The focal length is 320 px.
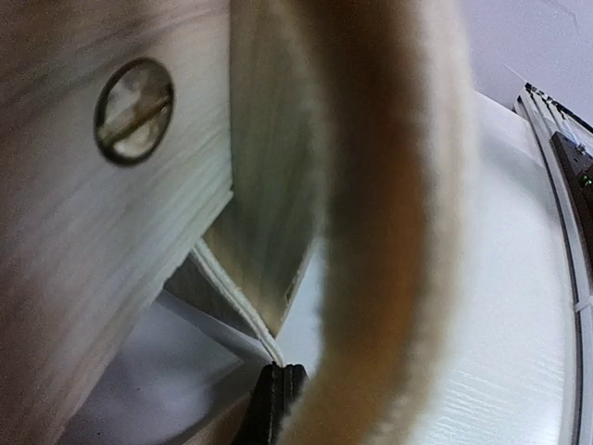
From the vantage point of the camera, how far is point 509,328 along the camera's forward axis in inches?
4.79

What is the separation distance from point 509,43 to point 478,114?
130 mm

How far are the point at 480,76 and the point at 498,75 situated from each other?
0.98 inches

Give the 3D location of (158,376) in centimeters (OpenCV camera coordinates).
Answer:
(-4.5, 5.5, 9.3)

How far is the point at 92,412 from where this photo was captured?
8.0cm

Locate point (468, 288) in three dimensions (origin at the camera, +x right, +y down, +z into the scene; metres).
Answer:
(0.087, 0.035, 0.133)

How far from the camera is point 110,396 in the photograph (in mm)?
85

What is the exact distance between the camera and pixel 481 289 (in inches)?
5.27

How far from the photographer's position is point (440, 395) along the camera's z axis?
0.330 feet

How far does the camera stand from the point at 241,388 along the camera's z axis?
0.096 meters

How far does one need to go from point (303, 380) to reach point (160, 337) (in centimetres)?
5.4

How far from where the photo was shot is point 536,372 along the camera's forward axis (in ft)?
0.353

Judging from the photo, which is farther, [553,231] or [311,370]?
[553,231]

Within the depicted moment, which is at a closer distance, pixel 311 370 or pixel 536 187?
pixel 311 370

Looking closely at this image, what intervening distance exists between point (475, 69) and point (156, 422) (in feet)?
1.421

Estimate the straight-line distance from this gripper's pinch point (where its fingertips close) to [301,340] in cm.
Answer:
1.8

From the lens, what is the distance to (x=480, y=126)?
9.43 inches

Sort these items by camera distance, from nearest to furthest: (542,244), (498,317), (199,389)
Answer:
(199,389) < (498,317) < (542,244)

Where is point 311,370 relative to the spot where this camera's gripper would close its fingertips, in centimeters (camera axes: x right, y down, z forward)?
(0.9, -0.1, 0.6)

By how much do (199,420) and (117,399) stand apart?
0.030 meters

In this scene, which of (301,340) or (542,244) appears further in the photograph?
(542,244)

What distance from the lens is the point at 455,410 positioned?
3.82 inches

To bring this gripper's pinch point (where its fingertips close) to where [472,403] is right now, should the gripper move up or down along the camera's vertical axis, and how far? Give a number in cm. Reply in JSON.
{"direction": "down", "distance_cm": 2.4}

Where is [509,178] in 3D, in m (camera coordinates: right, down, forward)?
(0.168, -0.029, 0.198)

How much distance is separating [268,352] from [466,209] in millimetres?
139

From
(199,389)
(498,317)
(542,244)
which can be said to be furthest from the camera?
(542,244)

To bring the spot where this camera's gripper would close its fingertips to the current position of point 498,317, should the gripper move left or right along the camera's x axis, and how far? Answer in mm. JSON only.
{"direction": "right", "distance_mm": 103}
